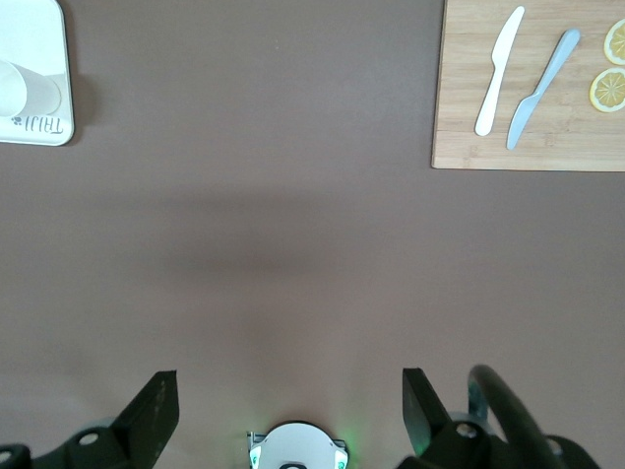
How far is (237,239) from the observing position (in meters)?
0.64

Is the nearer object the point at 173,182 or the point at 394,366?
the point at 173,182

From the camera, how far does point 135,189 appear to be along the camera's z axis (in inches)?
24.73

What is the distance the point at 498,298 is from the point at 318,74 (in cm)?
46.7

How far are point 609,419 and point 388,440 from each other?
40.3 cm

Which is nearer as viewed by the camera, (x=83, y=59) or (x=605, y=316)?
(x=83, y=59)

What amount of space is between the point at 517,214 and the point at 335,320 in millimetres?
346

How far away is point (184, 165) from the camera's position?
61.3cm

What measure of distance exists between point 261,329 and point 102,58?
0.50 metres

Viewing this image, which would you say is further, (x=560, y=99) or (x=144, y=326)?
(x=144, y=326)

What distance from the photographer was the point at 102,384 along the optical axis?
728 millimetres

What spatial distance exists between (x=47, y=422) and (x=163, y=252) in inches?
17.86

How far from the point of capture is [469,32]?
1.748 feet

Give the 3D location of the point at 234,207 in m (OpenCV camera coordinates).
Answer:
(-0.127, -0.044, 0.626)

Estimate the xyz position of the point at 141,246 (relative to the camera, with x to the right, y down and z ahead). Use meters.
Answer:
(-0.294, 0.021, 0.653)

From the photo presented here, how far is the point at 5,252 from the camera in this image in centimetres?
66.9

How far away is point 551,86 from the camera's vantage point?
0.54 meters

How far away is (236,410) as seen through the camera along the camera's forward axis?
72.5 cm

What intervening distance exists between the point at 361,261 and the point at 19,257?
0.60 meters

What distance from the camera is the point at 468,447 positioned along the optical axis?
0.10 meters

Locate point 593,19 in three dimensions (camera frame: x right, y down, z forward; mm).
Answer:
(391, -299, 524)
